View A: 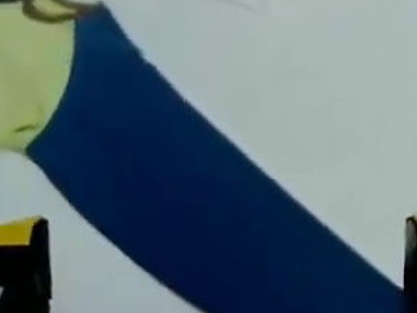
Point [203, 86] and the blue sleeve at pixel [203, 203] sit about 12.4cm from each other.
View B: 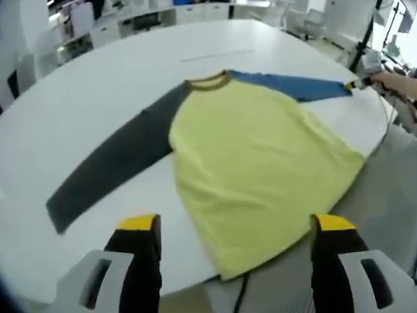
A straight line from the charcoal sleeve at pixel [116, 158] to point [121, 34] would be 235.7cm long.
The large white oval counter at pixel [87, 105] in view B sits 41.7cm from the camera.
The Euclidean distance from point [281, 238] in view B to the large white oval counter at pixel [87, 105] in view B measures 57.6cm.
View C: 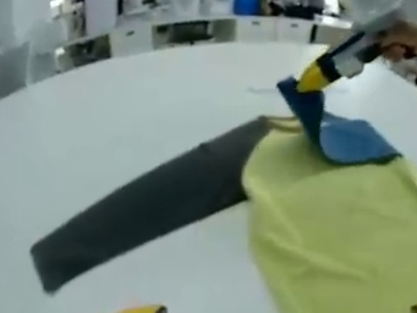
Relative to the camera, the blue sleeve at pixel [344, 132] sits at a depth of 46.4cm.
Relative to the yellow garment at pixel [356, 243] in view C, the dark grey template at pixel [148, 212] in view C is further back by 7.4cm.
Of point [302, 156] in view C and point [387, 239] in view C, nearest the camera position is point [387, 239] in view C.
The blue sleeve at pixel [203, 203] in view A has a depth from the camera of 21.9cm.
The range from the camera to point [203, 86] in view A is 29.1cm.
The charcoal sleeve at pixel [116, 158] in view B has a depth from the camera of 31.1cm.
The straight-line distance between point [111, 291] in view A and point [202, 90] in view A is 19.5cm.
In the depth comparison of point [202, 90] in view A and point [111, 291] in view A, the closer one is point [111, 291] in view A.
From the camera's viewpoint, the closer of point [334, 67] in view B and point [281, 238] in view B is point [281, 238] in view B.
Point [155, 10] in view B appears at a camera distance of 159.3cm.
